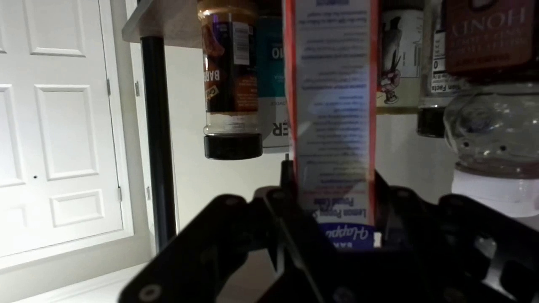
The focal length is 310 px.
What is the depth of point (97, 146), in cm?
210.3
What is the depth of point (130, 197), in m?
2.250
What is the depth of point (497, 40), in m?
0.136
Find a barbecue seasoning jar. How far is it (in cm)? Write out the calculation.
Position in the image: (227, 16)
Edge pixels: (203, 80), (256, 78)
Size in pixels = √((256 − 203)² + (80 − 78)²) = 53 px
Physical size ≈ 4.7 cm
Distance from the camera = focal length × physical size / size in pixels = 310 × 4.7 / 53 = 27.5 cm
